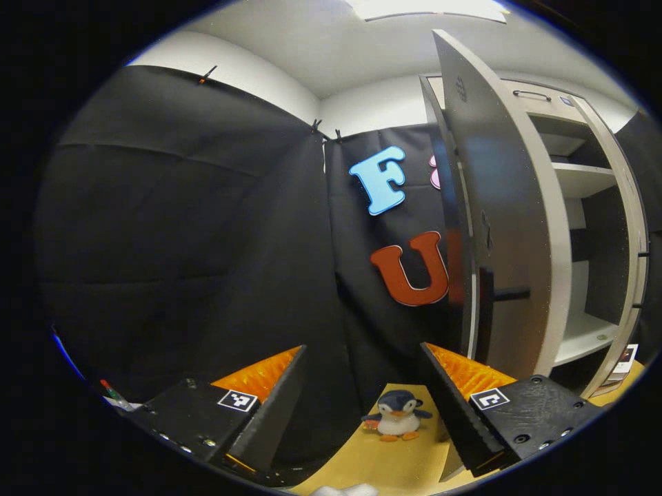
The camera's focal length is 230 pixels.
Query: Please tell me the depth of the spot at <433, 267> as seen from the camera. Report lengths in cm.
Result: 78.6 cm.
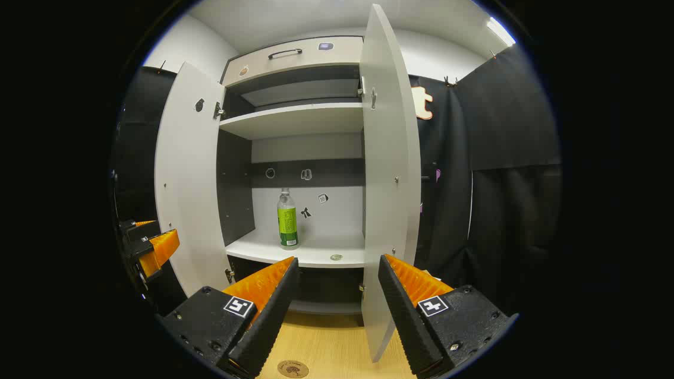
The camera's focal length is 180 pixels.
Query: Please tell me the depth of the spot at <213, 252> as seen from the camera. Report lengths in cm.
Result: 43.5 cm.
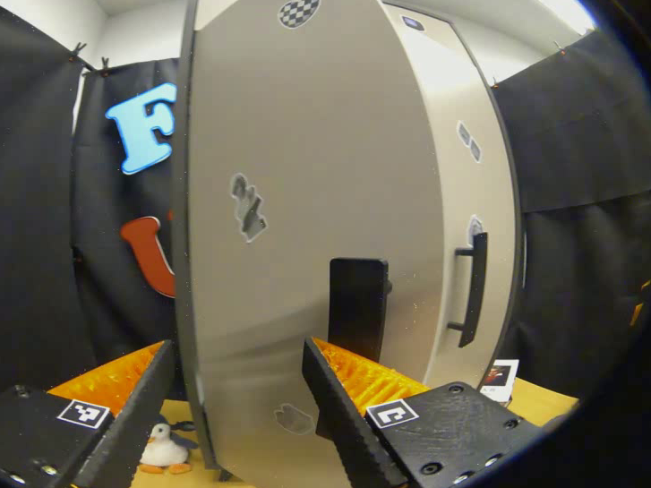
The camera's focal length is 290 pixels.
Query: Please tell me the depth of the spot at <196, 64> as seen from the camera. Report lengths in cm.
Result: 25.1 cm.
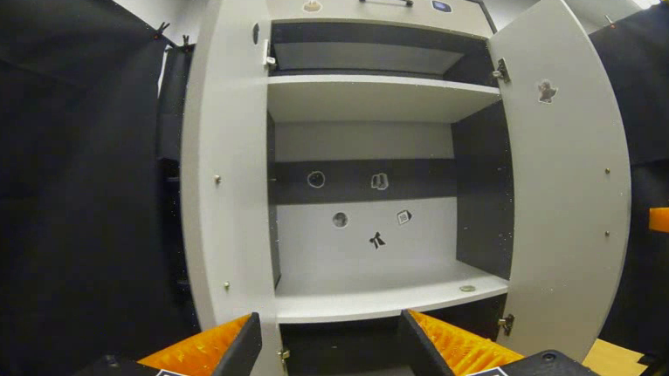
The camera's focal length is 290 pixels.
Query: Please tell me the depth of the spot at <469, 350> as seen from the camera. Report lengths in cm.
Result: 9.1 cm.
